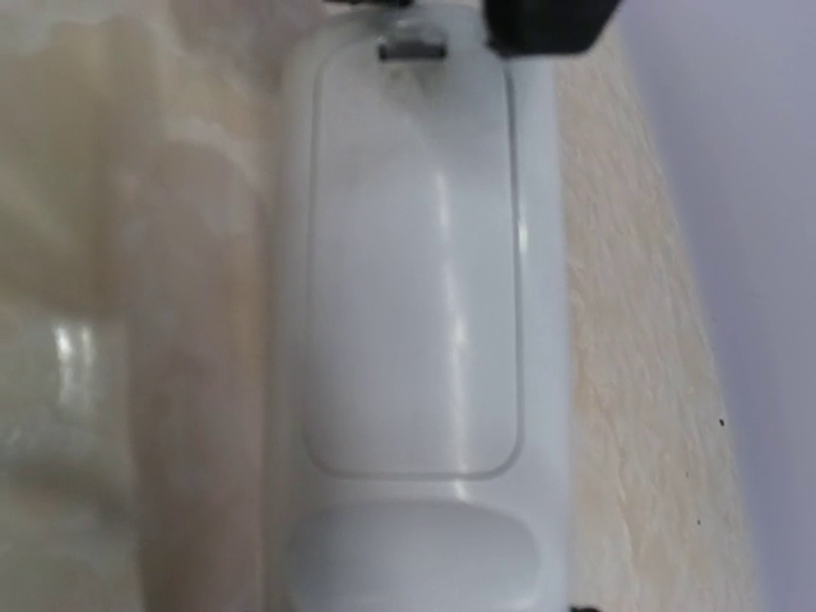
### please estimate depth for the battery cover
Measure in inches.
3.4 in

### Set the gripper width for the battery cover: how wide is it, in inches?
1.1 in

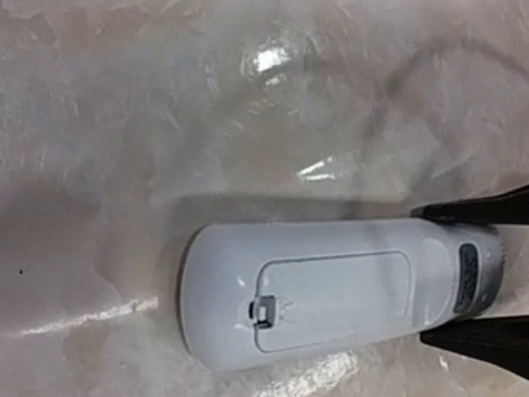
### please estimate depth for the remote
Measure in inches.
6.7 in

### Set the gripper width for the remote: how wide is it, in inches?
1.7 in

